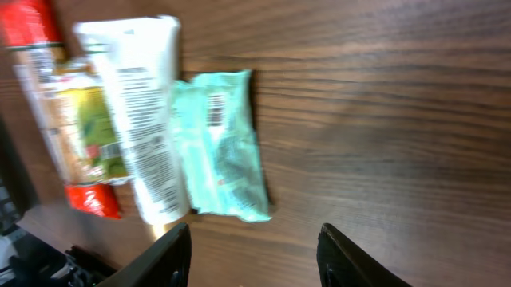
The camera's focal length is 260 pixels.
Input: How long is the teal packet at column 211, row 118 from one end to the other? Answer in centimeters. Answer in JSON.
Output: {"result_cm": 11.8}
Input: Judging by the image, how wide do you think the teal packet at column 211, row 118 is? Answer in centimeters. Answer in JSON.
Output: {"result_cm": 6.6}
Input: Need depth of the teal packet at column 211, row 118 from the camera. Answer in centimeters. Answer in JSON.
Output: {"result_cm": 19.3}
